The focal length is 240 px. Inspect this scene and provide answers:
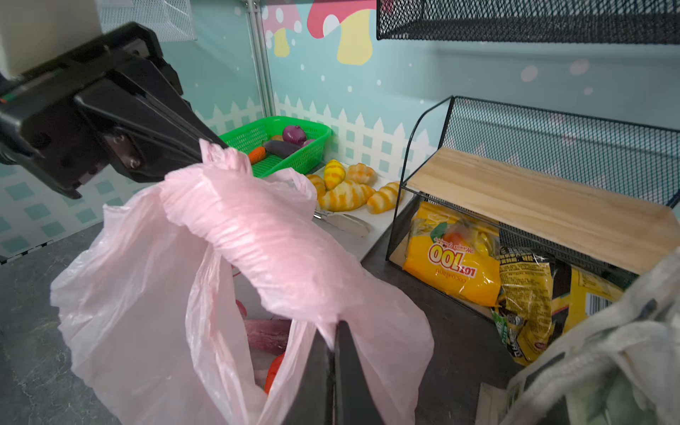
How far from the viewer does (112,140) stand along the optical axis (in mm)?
139

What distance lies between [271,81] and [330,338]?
87.7cm

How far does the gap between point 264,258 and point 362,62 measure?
1.958 ft

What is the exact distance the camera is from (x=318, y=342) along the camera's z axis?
8.0 cm

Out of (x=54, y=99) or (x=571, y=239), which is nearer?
(x=54, y=99)

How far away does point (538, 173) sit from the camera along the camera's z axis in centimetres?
36.3

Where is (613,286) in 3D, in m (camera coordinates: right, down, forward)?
(0.339, 0.095, 0.288)

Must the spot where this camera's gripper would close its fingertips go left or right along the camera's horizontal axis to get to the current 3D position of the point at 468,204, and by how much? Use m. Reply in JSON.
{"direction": "right", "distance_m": 0.175}

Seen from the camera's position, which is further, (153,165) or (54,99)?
(153,165)

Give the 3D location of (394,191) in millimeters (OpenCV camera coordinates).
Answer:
(141, -26, 563)

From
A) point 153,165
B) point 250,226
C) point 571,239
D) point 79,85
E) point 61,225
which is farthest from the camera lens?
point 61,225

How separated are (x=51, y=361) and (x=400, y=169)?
0.70 m

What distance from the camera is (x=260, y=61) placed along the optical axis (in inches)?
30.35

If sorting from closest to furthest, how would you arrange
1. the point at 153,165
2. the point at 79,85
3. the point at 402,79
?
the point at 79,85, the point at 153,165, the point at 402,79

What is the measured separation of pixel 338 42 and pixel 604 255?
0.61 meters

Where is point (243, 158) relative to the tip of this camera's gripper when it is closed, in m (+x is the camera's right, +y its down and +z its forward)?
(-0.048, -0.073, 0.035)

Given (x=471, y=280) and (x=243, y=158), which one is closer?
(x=243, y=158)

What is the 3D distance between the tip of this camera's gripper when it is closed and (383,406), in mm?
37

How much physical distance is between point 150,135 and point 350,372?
0.15m

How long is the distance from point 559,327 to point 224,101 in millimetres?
889

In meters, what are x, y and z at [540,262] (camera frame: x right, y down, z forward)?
(0.286, 0.078, 0.330)

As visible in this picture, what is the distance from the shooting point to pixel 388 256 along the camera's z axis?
436 mm

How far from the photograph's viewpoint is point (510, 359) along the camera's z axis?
0.32 m

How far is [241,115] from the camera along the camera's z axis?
810 millimetres

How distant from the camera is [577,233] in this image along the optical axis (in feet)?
0.86

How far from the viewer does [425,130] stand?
54.5 centimetres

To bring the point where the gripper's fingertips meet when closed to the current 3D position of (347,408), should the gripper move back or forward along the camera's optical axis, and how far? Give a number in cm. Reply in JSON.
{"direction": "back", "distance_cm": 3.7}
